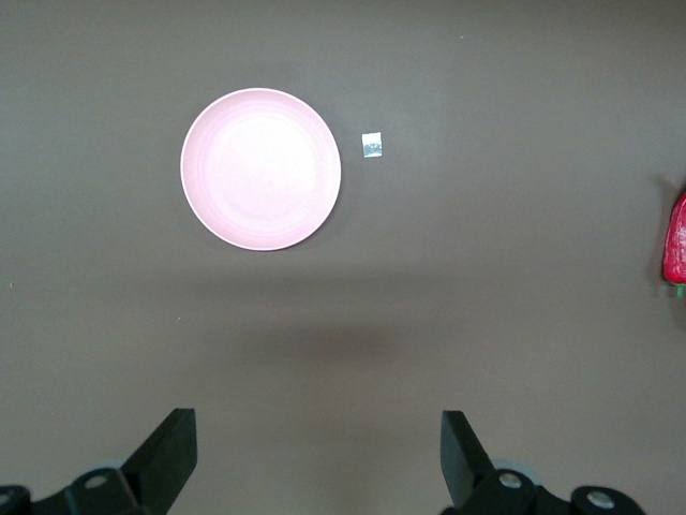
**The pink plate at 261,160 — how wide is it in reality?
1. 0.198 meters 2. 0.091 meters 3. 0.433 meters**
1

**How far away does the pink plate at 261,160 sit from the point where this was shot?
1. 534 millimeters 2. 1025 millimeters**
1

